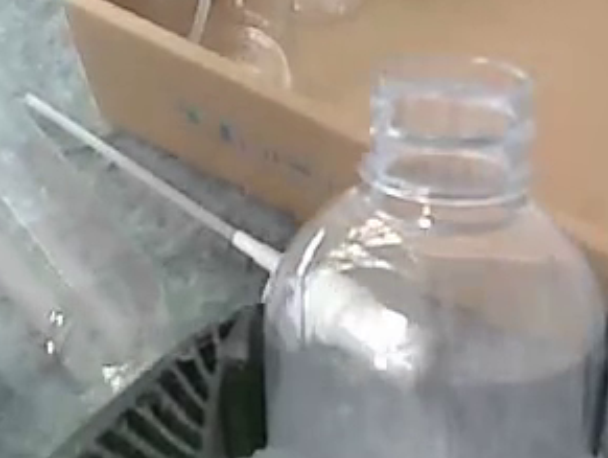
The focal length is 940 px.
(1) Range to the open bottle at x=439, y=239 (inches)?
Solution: Close to 4.5 in.
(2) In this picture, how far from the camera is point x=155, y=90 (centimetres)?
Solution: Estimated at 24.4 cm.
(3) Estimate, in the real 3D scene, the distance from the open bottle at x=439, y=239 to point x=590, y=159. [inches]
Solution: Roughly 6.5 in in a straight line.
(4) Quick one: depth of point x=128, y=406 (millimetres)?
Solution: Depth: 112 mm.
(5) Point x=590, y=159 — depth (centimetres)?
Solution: Looks like 26.4 cm.
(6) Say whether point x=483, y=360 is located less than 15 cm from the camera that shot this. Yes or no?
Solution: Yes
